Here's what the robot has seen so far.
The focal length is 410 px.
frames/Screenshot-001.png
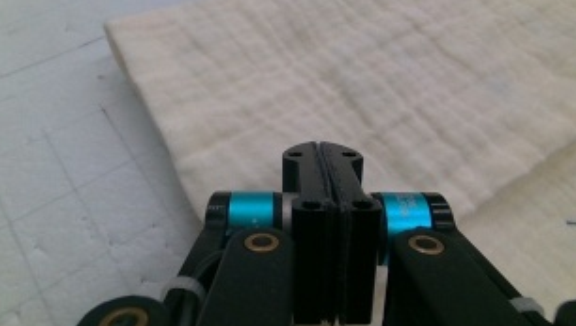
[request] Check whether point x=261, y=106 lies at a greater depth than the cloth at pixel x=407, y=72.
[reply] no
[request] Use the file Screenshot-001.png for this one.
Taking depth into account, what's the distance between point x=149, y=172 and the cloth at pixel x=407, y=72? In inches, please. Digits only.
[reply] 4.0
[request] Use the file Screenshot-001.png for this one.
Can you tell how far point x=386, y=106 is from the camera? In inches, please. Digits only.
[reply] 5.7
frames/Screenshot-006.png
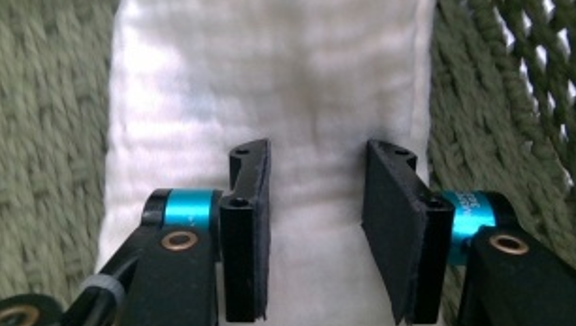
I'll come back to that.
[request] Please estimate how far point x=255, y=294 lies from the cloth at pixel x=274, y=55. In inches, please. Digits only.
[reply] 2.5
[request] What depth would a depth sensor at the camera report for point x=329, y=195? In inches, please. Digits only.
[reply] 4.2
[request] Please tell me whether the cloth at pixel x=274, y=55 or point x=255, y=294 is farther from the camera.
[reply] cloth at pixel x=274, y=55
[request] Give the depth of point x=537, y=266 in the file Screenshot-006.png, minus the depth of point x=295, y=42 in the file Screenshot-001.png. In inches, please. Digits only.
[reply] -3.7
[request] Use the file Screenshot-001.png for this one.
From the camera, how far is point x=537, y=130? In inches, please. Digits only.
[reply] 6.0
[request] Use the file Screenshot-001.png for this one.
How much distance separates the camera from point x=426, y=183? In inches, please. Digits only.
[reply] 4.8
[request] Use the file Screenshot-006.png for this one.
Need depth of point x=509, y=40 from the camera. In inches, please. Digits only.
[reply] 4.8
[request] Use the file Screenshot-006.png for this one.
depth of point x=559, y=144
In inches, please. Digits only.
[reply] 4.4
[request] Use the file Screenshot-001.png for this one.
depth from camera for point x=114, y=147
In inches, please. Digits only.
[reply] 5.2
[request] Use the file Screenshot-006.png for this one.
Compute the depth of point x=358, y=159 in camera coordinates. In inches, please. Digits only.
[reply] 4.2
